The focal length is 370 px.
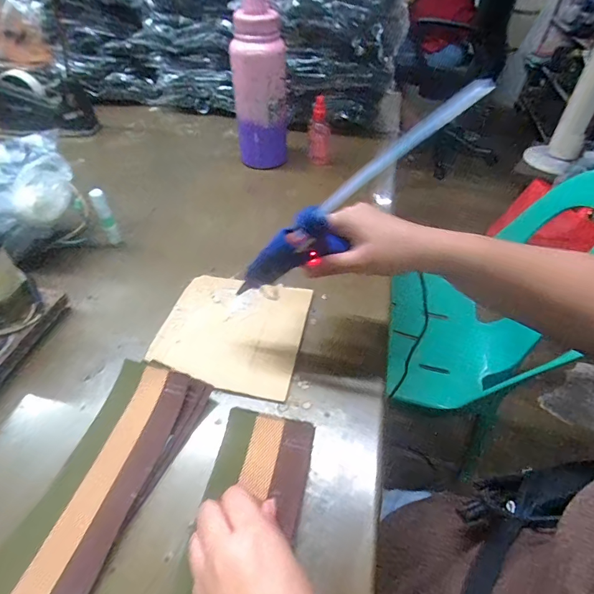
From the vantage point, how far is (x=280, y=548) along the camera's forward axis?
0.744 ft

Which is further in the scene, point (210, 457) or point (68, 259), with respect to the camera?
point (68, 259)

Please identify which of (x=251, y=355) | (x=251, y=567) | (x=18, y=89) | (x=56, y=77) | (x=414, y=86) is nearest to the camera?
(x=251, y=567)

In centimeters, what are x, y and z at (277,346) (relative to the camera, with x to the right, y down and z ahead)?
(-2.2, 5.5, 41.4)

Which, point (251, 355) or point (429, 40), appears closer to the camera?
point (251, 355)

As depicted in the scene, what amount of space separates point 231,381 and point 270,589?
199 millimetres

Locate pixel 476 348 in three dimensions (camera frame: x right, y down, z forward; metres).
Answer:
(0.366, 0.106, 0.759)

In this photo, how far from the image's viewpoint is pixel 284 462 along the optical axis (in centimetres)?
31.4

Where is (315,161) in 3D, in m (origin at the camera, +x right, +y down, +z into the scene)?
(0.037, -0.272, 0.747)

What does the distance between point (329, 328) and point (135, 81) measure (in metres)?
0.830

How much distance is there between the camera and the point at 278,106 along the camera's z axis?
2.084 ft

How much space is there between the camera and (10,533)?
0.323 meters

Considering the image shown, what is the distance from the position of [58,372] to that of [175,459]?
0.554ft

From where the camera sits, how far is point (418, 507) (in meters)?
0.427

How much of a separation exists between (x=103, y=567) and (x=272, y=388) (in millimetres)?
191

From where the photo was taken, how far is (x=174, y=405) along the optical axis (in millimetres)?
352

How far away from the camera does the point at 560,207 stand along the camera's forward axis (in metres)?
0.736

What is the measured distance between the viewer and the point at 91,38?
0.835 meters

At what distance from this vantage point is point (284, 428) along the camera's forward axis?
33.2 centimetres

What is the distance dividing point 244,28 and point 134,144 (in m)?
0.490

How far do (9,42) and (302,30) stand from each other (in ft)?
2.260

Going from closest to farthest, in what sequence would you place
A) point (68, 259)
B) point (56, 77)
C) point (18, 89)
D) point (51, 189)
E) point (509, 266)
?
point (509, 266) → point (51, 189) → point (68, 259) → point (18, 89) → point (56, 77)
